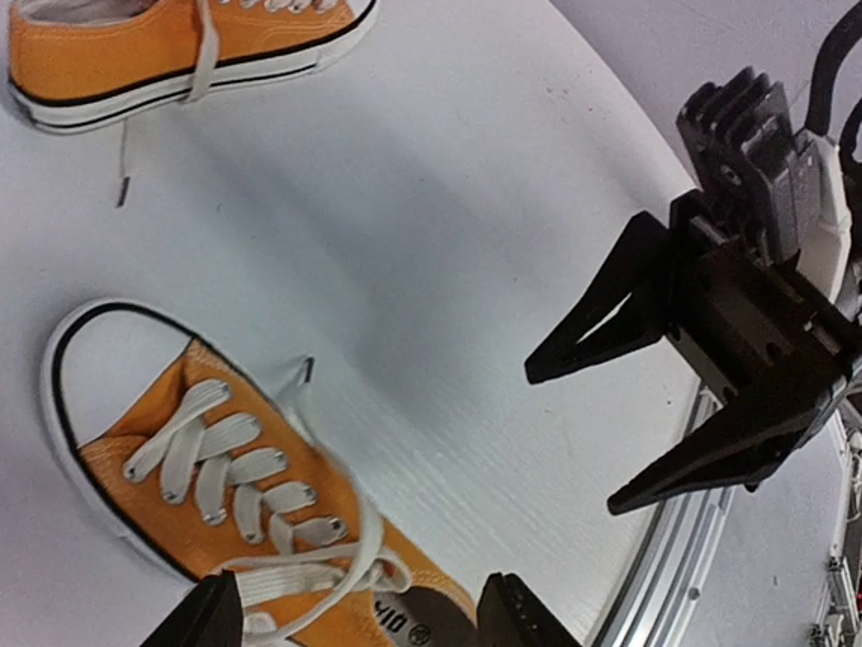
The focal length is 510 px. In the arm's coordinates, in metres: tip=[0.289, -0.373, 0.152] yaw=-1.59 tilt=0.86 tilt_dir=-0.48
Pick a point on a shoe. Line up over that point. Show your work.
Shoe: at (103, 52)
Spot straight below the gripper: (253, 547)
Gap right in the image ≈ -0.092 m
Gap up in the image ≈ 0.208 m
Image right, in the arm's axes = (cos(yaw), sin(yaw)) = (cos(-1.59), sin(-1.59)) = (-0.019, -1.000)
Image up, in the arm's axes = (-sin(yaw), cos(yaw)) = (1.000, -0.019)
Move = gap right · image right + gap up · image up = -0.092 · (-0.019, -1.000) + 0.208 · (1.000, -0.019) = (0.210, 0.088) m
Target = tip + move = (0.289, -0.373) + (0.210, 0.088) = (0.499, -0.285) m
Length of the move = √(0.210² + 0.088²) = 0.228 m
Lined up already (within 0.02 m)? 0.228 ≥ 0.02, so no
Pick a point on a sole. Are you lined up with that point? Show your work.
Sole: at (89, 115)
Spot straight below the gripper: (253, 547)
Gap right in the image ≈ -0.094 m
Gap up in the image ≈ 0.194 m
Image right, in the arm's axes = (cos(yaw), sin(yaw)) = (cos(-1.59), sin(-1.59)) = (-0.019, -1.000)
Image up, in the arm's axes = (-sin(yaw), cos(yaw)) = (1.000, -0.019)
Move = gap right · image right + gap up · image up = -0.094 · (-0.019, -1.000) + 0.194 · (1.000, -0.019) = (0.196, 0.090) m
Target = tip + move = (0.289, -0.373) + (0.196, 0.090) = (0.485, -0.283) m
Length of the move = √(0.196² + 0.090²) = 0.216 m
Lined up (within 0.02 m)? 0.216 ≥ 0.02, so no
